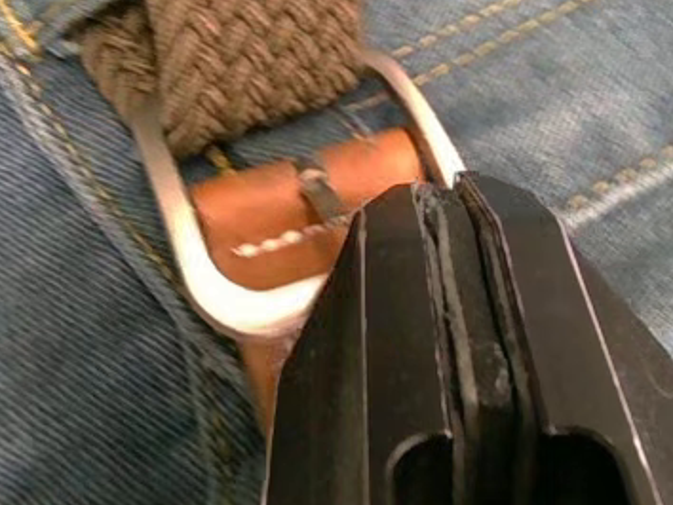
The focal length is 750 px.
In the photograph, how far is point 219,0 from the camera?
10.0cm

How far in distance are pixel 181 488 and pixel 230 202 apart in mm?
38

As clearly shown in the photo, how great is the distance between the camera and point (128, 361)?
0.356 feet

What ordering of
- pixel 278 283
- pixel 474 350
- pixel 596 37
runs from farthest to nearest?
1. pixel 596 37
2. pixel 278 283
3. pixel 474 350

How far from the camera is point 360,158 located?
0.103 m

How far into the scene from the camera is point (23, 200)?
0.384 ft

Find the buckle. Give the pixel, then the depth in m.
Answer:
(278, 219), 0.099 m

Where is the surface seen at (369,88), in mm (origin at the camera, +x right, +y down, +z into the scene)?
(5, -26, 115)

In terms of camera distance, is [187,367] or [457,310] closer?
[457,310]

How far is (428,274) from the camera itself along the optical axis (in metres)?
0.070

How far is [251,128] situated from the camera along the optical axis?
11.1 cm

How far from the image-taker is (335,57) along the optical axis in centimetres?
10.8

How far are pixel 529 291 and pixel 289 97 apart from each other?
0.054m

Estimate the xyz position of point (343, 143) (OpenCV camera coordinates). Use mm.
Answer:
(1, -16, 105)

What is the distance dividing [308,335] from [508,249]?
0.021 m

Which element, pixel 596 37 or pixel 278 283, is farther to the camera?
pixel 596 37

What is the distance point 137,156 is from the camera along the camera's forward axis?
0.111 metres
